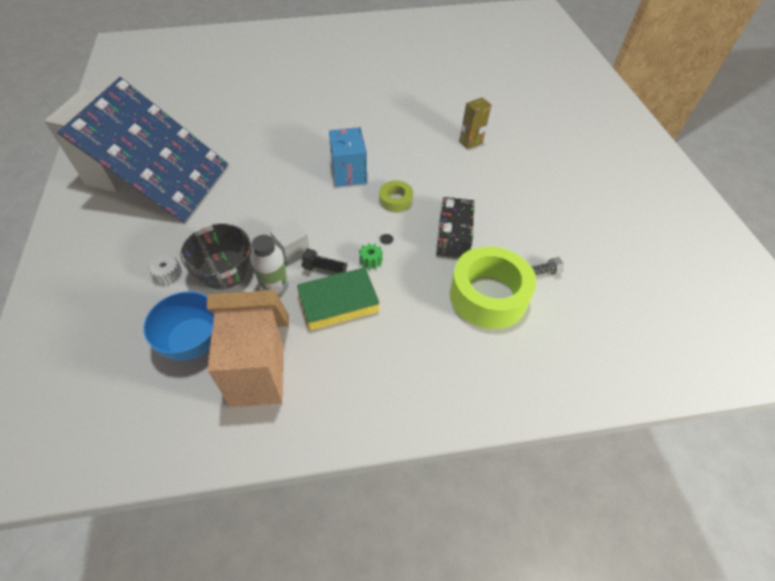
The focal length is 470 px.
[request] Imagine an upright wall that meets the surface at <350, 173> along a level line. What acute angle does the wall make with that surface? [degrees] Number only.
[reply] 0
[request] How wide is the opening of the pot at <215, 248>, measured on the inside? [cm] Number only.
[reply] 9.8
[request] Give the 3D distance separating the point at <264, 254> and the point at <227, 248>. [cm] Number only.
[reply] 14.0
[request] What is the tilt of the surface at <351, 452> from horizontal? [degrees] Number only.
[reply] 0
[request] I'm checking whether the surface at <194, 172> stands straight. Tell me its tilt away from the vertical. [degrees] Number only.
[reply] 50
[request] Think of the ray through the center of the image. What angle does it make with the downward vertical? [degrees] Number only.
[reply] 36
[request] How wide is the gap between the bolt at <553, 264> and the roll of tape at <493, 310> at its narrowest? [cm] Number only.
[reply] 0.7
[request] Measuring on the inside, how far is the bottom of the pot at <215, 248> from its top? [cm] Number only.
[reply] 4.8
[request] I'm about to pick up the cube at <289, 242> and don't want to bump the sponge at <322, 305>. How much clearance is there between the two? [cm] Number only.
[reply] 6.2
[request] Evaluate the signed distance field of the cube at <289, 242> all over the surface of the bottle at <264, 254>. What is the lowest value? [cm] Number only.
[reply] 2.0
